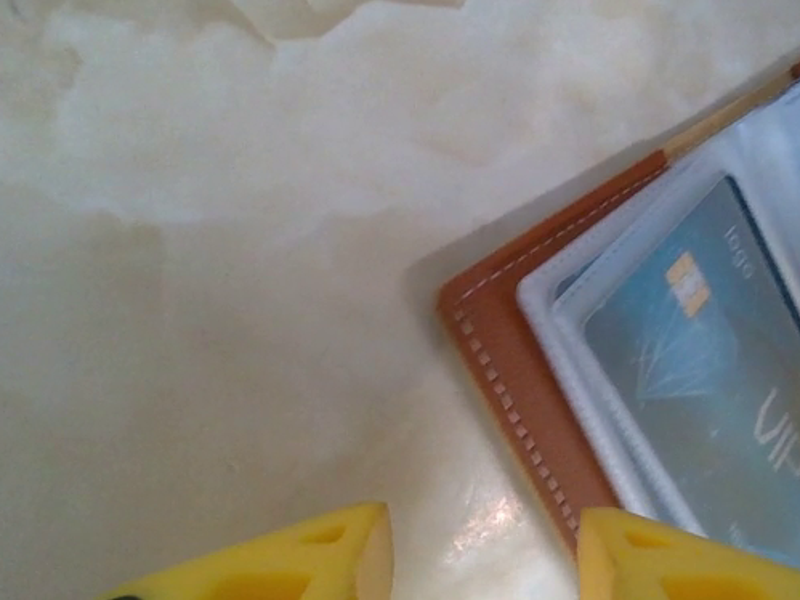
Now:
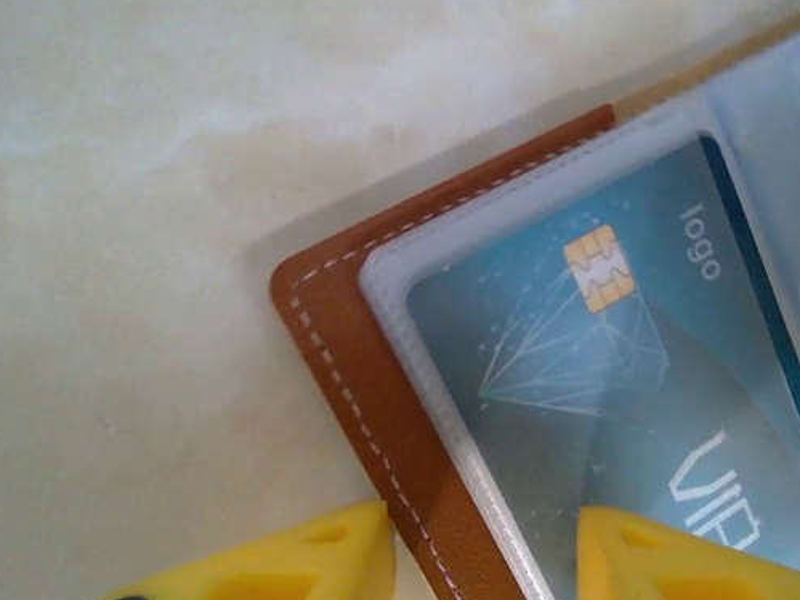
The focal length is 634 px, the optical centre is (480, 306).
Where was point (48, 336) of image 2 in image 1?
[192, 384]
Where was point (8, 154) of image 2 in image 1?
[172, 220]
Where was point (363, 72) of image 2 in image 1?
[465, 172]
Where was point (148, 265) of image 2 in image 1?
[281, 325]
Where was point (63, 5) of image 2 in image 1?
[231, 93]
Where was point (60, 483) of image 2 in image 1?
[190, 518]
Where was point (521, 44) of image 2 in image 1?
[585, 158]
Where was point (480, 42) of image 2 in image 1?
[554, 155]
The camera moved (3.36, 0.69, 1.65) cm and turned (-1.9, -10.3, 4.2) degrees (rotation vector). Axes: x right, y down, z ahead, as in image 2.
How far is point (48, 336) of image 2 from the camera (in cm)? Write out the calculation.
Same point in image 1: (192, 384)
Lens distortion: small
With the camera's turn undone = (192, 384) rotated by (1.9, 10.3, -4.2) degrees = (326, 374)
Shift in x = 326 - 48 = 278 px
Pixels from centre = 326 - 480 = -154 px
Depth = (focal length * move right - pixels from centre * move ahead) / shift = (634 * 3.36 - (-154) * 1.65) / 278 = (2130.24 - (-254.1)) / 278 = 2384.34 / 278 = 8.6 cm
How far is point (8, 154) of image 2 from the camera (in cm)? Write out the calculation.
Same point in image 1: (172, 220)
Lens distortion: small
With the camera's turn undone = (172, 220) rotated by (1.9, 10.3, -4.2) degrees = (296, 222)
Shift in x = 296 - 8 = 288 px
Pixels from centre = 296 - 480 = -184 px
Depth = (focal length * move right - pixels from centre * move ahead) / shift = (634 * 3.36 - (-184) * 1.65) / 288 = (2130.24 - (-303.6)) / 288 = 2433.84 / 288 = 8.5 cm
